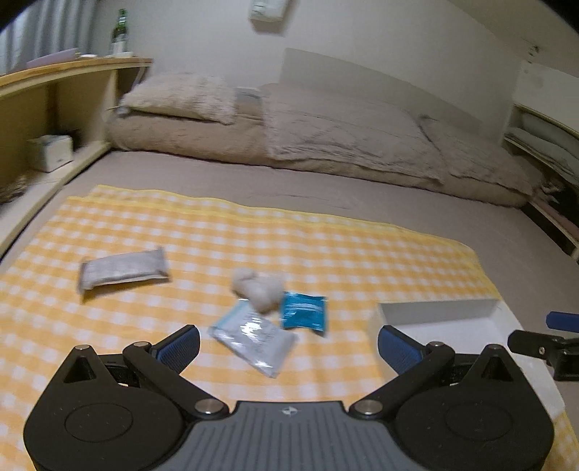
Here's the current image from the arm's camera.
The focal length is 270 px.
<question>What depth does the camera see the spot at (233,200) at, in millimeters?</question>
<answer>595 millimeters</answer>
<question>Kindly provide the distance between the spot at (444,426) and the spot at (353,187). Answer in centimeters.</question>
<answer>82.0 centimeters</answer>
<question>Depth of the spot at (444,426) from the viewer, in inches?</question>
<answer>1.8 inches</answer>
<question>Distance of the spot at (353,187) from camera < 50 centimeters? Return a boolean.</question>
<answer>false</answer>
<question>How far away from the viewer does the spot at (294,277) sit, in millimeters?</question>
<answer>444 millimeters</answer>
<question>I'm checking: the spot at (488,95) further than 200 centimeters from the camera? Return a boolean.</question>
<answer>false</answer>
